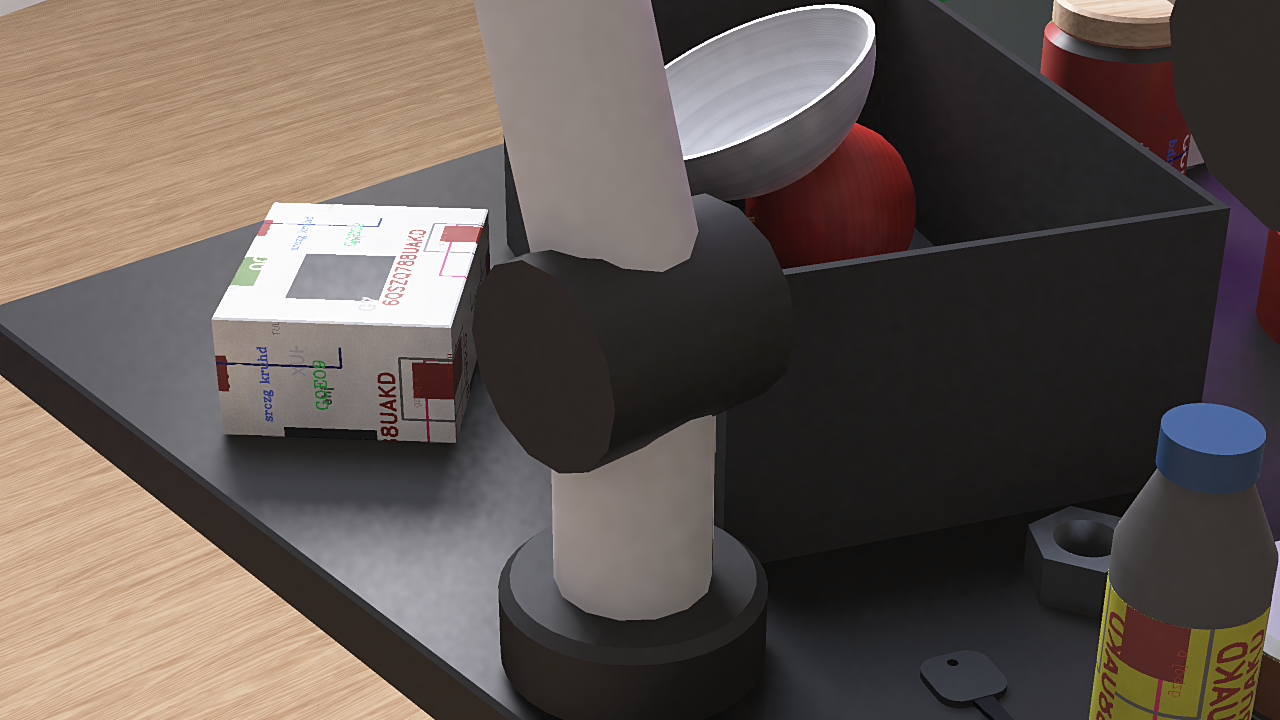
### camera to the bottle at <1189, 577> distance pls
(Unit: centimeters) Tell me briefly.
The bottle at <1189, 577> sits 61.7 centimeters from the camera.

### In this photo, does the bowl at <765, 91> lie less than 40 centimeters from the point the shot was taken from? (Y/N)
N.

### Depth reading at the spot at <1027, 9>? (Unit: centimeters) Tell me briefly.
The camera is separated from the spot at <1027, 9> by 134.9 centimeters.

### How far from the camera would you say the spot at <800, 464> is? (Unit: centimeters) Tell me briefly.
The camera sees the spot at <800, 464> at a depth of 78.0 centimeters.

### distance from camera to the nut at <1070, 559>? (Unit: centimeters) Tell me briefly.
From the lens, the nut at <1070, 559> is about 76.2 centimeters away.

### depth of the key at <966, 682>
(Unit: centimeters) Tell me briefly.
The camera is separated from the key at <966, 682> by 72.6 centimeters.

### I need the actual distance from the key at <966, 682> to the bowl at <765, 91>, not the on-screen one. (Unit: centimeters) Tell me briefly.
The 3D distance between the key at <966, 682> and the bowl at <765, 91> comes to 34.4 centimeters.

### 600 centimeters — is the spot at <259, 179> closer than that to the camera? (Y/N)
Y.

